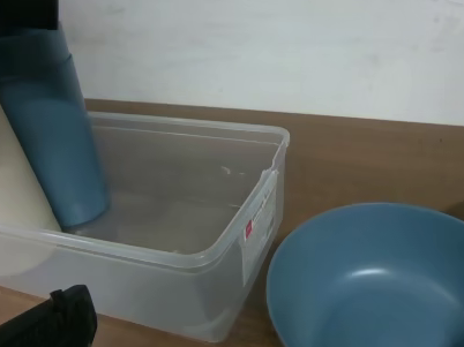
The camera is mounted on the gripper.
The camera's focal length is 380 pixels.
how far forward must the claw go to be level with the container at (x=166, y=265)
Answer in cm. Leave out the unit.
10.7
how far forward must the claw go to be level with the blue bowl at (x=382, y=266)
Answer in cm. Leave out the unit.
17.9
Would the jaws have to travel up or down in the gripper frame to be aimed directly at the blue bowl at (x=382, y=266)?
down
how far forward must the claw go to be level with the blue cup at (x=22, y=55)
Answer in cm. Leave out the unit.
24.2
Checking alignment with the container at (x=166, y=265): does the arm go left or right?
left
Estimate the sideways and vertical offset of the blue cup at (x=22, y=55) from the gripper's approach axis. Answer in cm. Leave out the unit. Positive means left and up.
(20.9, 2.9)
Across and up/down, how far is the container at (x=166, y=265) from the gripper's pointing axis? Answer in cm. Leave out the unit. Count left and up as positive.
(6.5, -7.5)
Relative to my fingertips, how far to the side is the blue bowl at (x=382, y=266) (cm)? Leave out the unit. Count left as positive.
-8.9
